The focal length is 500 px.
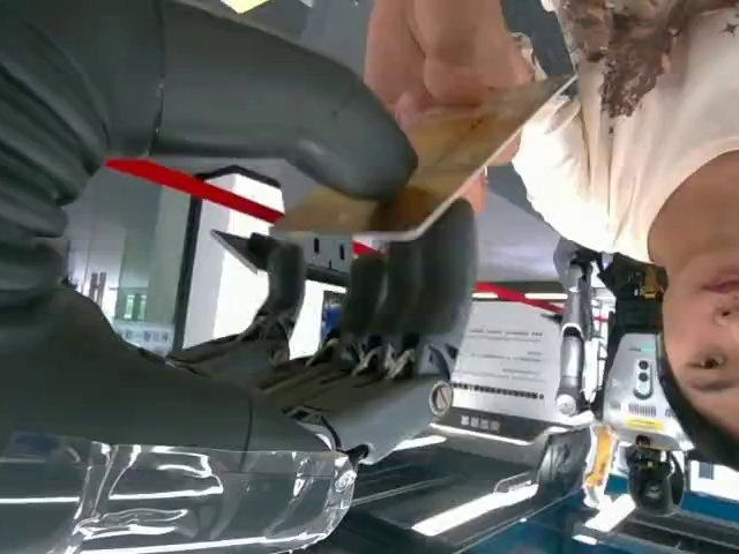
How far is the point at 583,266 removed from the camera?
191.7 centimetres

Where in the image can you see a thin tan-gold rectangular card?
[425,162]

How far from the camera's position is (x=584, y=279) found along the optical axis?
1.909 meters

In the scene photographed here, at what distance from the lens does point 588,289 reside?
75.04 inches

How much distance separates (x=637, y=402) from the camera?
1675 mm

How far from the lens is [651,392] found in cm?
164.5

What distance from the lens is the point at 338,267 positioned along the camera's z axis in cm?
150.2
